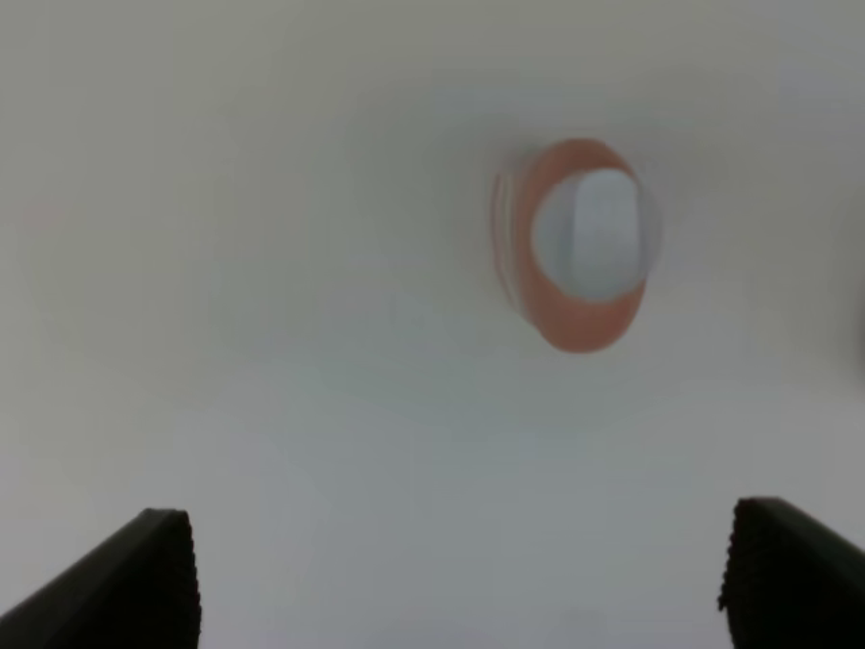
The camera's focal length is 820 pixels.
TCP line-up move for the bottle located at (583,244):
Right: 0.027 metres, up: 0.026 metres
the bottle located at (583,244) distance from lens:
0.171 metres
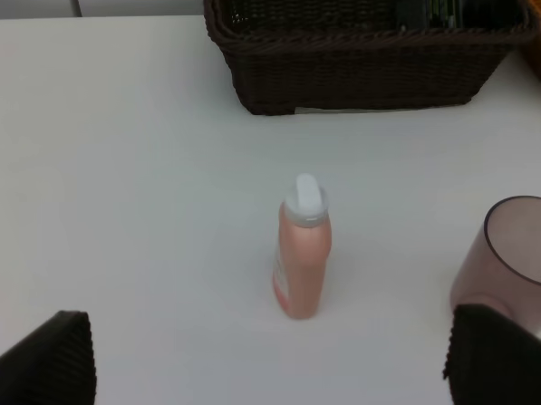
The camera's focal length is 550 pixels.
the dark brown basket located at (350,69) distance from lens:
0.484 metres
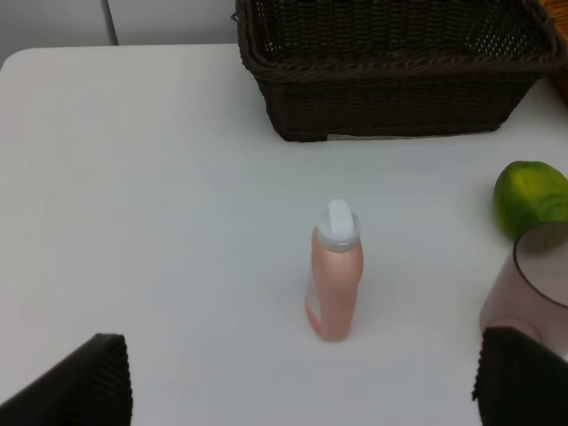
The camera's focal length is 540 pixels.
the dark basket located at (390,106) distance from lens:
0.497 metres
